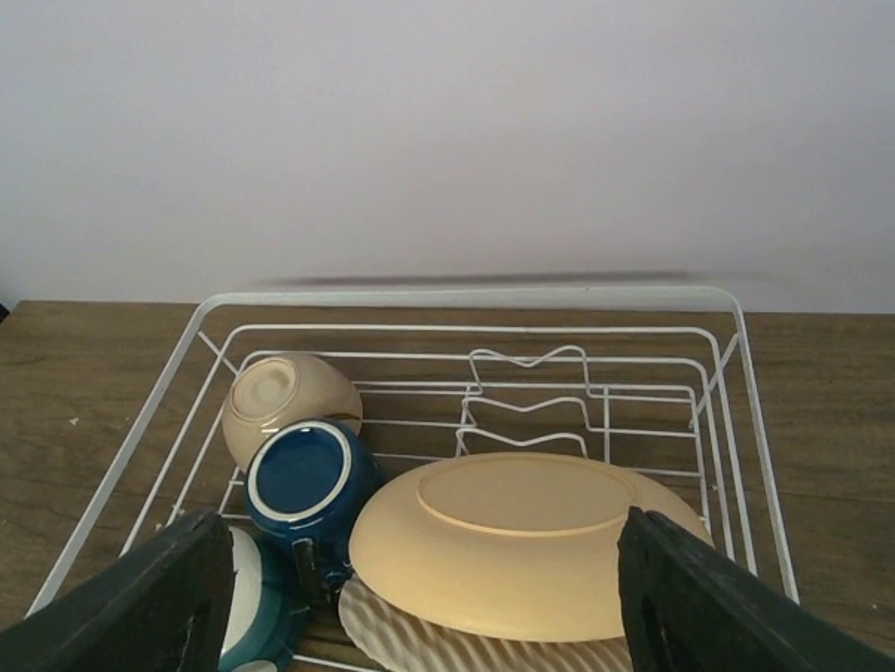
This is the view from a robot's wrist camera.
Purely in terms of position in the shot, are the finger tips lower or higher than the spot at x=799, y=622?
higher
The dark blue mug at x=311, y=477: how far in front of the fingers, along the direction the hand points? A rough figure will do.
219 millimeters
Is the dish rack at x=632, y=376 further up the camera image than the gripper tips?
yes
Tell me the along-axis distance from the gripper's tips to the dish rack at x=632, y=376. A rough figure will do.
348 millimeters
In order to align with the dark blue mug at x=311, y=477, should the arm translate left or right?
left
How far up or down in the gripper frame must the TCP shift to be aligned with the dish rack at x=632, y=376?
down 161 millimeters
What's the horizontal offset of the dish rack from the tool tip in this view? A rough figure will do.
right 172 millimeters
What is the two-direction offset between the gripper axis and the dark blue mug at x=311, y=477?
left 70 millimeters / down 163 millimeters
